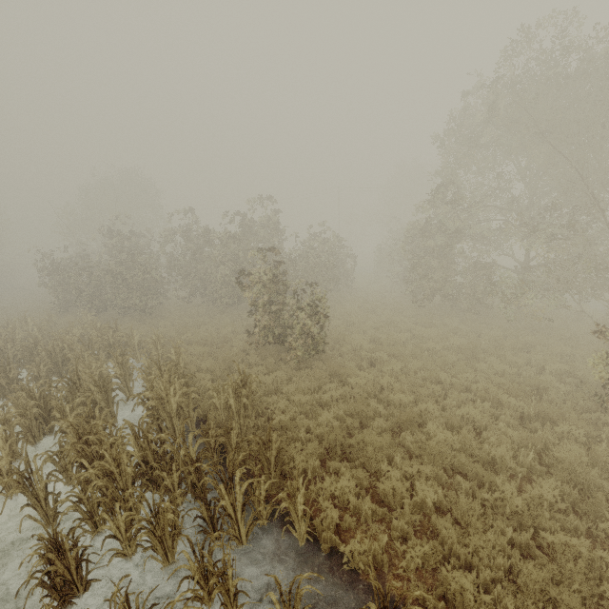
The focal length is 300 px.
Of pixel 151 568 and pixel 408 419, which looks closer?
pixel 151 568

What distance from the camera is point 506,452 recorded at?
6359 mm

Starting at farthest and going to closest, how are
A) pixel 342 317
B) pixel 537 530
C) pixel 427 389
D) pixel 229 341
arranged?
pixel 342 317 > pixel 229 341 > pixel 427 389 > pixel 537 530

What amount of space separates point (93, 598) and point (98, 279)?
19.9 metres

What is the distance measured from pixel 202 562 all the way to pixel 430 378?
825cm

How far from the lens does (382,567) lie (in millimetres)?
4699

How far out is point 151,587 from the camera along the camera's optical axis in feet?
15.8

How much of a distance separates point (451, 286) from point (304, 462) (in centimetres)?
1392

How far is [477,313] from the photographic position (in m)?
16.4

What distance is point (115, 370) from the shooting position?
10141 millimetres

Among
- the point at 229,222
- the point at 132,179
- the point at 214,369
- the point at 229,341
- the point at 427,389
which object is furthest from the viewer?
the point at 132,179

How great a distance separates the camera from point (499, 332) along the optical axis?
13.2m

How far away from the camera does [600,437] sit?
7035 millimetres

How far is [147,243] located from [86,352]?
14561mm

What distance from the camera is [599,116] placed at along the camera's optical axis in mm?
10891

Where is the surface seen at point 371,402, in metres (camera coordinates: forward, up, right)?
(8.54, -2.76, 1.88)

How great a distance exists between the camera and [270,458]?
6.08 m

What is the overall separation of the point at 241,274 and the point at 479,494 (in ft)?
30.9

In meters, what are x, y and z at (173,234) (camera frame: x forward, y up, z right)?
(21.86, 5.02, -9.39)

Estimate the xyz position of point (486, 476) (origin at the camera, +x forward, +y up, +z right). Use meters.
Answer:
(5.81, -3.28, 3.48)

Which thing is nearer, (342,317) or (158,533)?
(158,533)
